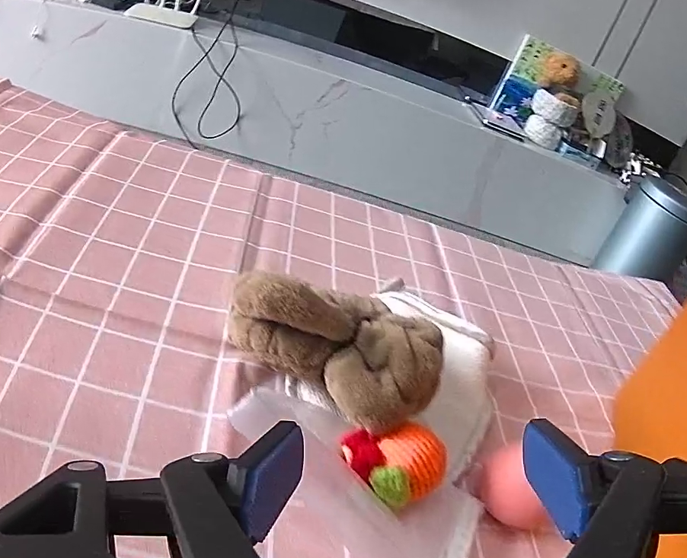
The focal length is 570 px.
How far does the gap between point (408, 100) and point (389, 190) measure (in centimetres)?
26.8

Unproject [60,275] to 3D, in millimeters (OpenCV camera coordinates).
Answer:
(-191, -3, 350)

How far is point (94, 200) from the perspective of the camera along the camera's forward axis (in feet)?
1.418

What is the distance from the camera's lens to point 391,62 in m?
1.629

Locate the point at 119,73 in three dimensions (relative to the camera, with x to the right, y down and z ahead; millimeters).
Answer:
(-621, -555, 1394)

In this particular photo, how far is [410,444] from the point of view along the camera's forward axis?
0.274 meters

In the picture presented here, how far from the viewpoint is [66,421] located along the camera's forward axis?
0.265m

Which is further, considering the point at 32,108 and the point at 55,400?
the point at 32,108

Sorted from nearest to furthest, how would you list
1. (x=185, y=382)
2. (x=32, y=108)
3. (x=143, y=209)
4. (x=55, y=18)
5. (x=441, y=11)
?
(x=185, y=382) < (x=143, y=209) < (x=32, y=108) < (x=55, y=18) < (x=441, y=11)

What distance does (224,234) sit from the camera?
17.88 inches

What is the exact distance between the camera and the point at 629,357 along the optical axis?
0.514m

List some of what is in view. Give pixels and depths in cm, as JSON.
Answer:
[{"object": "orange box", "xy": [668, 398], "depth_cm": 34.0}, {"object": "crocheted carrot", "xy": [409, 459], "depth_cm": 26.9}]

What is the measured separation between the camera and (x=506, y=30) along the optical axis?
5.213ft

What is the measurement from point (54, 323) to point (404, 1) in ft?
5.044

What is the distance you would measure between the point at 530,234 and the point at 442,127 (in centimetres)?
45.7

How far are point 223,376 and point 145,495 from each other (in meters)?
0.244

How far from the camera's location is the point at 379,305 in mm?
352

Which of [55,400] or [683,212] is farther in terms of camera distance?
[683,212]
